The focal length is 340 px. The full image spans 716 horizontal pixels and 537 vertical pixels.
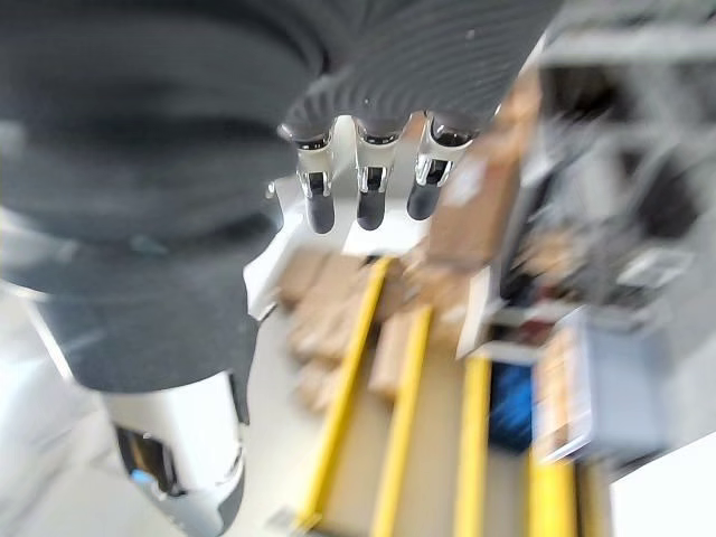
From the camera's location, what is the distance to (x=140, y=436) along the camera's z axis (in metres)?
0.260

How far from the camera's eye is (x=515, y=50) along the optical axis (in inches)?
2.70

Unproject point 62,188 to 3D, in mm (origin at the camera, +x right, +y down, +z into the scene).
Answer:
(-43, -14, 51)

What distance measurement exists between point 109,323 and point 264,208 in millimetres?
47

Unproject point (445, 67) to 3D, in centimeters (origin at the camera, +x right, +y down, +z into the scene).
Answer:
(2.0, -4.4, 7.0)

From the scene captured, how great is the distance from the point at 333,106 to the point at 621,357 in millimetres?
1534

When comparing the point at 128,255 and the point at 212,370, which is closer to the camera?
the point at 128,255

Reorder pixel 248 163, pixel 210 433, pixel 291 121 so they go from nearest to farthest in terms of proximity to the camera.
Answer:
1. pixel 248 163
2. pixel 291 121
3. pixel 210 433

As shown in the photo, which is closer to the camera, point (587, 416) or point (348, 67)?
point (348, 67)

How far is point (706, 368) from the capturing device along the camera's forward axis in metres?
0.997

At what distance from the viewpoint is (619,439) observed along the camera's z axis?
1.067 m

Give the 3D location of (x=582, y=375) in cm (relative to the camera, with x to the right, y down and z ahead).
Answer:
(81.9, 33.4, 118.5)

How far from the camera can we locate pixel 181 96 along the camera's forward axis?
1.77 inches

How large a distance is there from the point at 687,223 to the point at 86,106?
162.4 centimetres

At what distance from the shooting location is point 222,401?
0.273 metres

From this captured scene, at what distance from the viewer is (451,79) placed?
0.076m

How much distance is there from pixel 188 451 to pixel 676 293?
1558 mm

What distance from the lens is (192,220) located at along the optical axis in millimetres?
65

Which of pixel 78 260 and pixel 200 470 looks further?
pixel 200 470

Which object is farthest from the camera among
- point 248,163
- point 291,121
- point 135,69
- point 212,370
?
point 212,370

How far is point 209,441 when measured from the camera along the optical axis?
0.922 ft

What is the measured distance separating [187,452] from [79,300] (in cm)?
25.5

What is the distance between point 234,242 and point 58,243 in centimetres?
3.2
